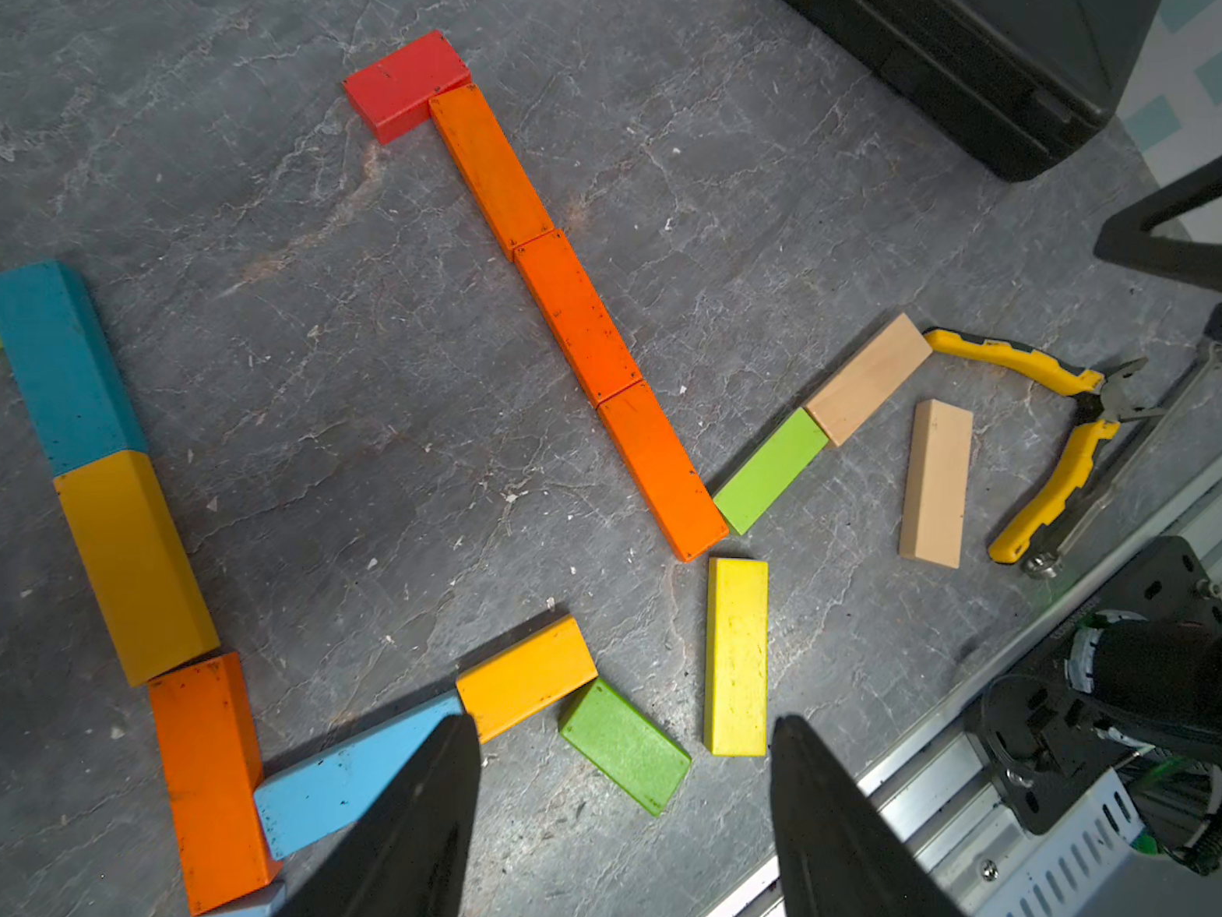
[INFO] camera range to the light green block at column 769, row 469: 286 mm
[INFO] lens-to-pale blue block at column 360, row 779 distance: 224 mm
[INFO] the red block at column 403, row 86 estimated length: 61 mm
